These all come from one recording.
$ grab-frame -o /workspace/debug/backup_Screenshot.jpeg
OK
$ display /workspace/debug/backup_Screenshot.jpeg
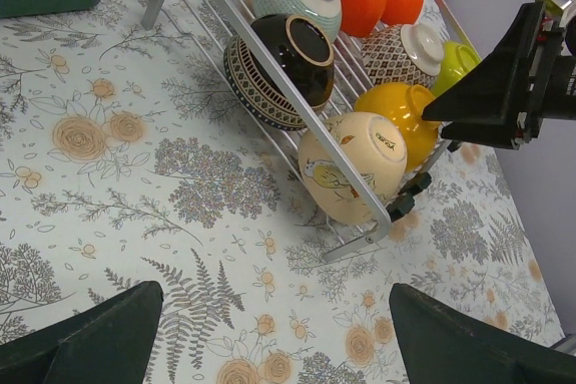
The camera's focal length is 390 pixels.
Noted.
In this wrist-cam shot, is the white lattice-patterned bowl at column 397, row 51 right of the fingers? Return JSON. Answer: {"result": true}
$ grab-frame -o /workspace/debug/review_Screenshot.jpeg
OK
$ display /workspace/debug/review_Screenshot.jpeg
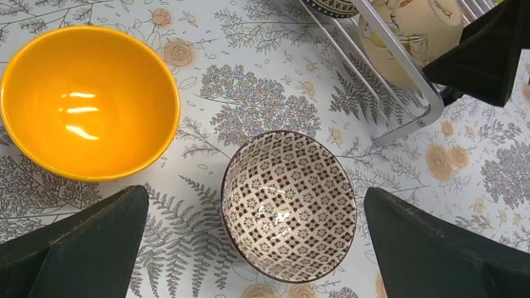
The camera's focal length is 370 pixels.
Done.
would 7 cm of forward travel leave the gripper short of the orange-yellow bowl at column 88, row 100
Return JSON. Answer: {"result": true}
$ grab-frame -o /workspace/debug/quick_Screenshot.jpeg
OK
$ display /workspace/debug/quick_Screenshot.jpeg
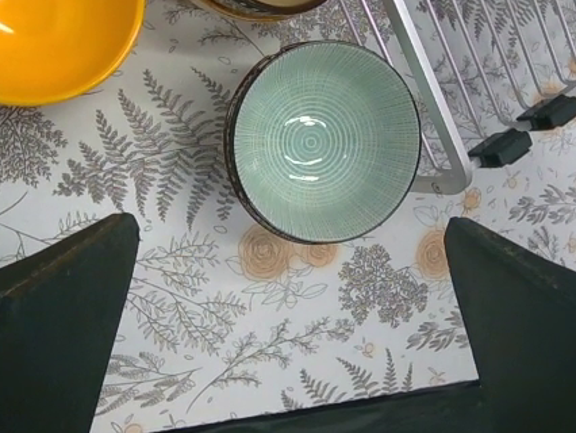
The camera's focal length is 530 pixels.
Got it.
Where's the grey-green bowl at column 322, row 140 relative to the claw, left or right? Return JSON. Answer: {"result": "right"}
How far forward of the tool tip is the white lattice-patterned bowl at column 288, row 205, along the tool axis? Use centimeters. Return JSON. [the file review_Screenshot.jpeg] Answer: {"result_cm": 9.6}
